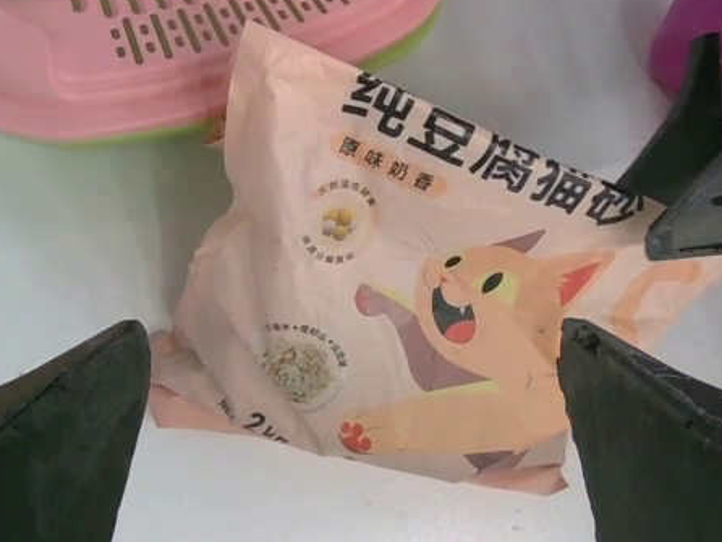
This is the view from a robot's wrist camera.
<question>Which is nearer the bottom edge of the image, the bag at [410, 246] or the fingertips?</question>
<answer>the fingertips</answer>
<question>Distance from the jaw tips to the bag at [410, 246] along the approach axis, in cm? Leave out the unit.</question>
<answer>12.3</answer>
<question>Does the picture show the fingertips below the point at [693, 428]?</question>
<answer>no</answer>
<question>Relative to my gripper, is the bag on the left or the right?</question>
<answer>right</answer>
